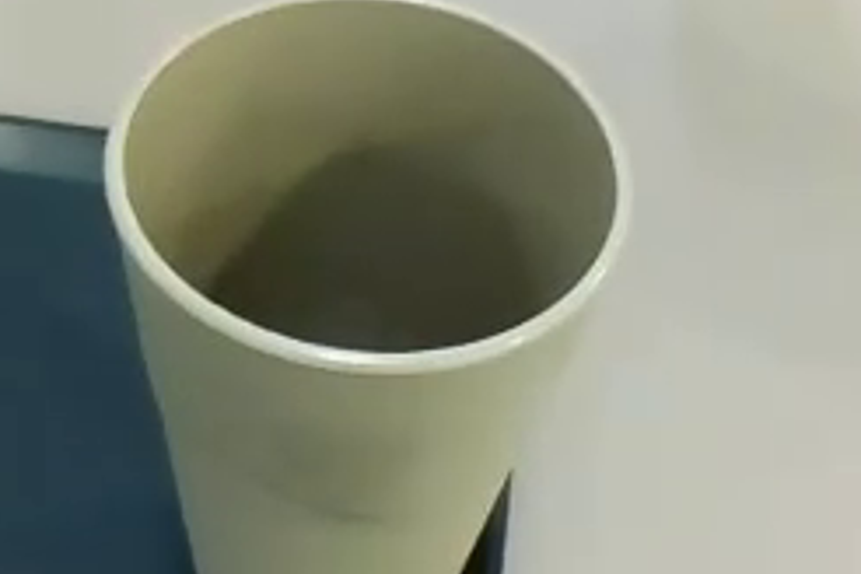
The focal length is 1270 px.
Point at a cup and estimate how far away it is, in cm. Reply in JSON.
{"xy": [369, 201], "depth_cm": 26.4}
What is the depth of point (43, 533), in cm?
33.5
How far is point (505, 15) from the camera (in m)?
0.467
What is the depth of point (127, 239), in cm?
18.9
